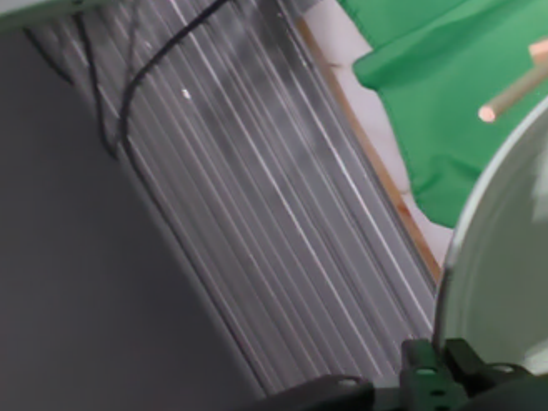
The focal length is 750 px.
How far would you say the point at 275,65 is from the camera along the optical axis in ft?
2.021

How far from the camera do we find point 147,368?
3.322ft

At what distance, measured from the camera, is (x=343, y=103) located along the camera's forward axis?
0.581 m

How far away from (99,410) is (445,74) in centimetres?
66.5

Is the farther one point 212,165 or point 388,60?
point 212,165

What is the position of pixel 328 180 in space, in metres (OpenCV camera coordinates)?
(0.046, -0.021, 0.632)

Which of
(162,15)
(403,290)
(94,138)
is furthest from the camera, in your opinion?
(94,138)

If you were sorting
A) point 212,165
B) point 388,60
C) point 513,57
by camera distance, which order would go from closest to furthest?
1. point 513,57
2. point 388,60
3. point 212,165

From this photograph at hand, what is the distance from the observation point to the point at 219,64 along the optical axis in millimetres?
664

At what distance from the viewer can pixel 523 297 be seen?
0.207m

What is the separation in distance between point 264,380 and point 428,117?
44.3cm

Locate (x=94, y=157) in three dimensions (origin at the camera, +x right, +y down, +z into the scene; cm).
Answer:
(-20.9, -5.7, 88.9)

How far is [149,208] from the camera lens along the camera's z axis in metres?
0.857

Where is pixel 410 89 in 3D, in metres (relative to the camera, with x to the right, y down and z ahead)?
(0.093, -0.079, 0.506)

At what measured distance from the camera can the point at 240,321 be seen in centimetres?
83.3

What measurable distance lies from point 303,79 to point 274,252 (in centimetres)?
19.8

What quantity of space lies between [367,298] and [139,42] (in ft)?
1.070

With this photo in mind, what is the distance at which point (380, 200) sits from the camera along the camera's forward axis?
0.601 metres

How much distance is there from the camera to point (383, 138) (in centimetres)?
56.7

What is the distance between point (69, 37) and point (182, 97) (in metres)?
0.168

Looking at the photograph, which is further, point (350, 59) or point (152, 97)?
point (152, 97)

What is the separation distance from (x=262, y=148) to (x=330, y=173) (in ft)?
0.256

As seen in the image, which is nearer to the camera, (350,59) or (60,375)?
(350,59)
